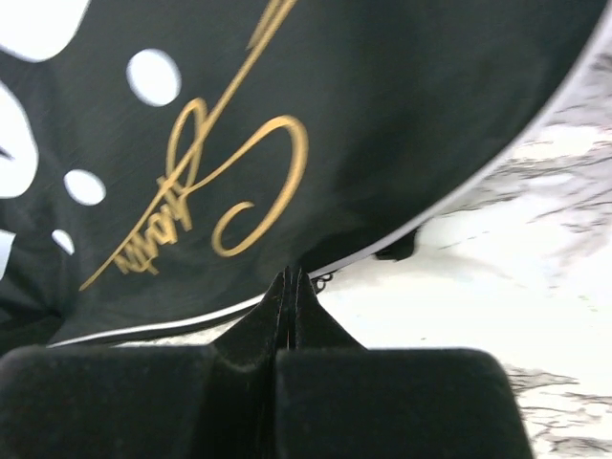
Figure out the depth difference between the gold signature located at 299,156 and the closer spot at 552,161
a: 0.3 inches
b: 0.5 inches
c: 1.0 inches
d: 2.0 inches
c
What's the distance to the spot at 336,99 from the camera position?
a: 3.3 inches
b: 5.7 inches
b
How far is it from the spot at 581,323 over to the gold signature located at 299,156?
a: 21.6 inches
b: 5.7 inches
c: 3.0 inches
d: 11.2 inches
b
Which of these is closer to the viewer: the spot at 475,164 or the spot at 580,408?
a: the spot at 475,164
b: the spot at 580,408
a
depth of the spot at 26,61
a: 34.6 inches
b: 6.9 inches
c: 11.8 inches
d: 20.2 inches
b
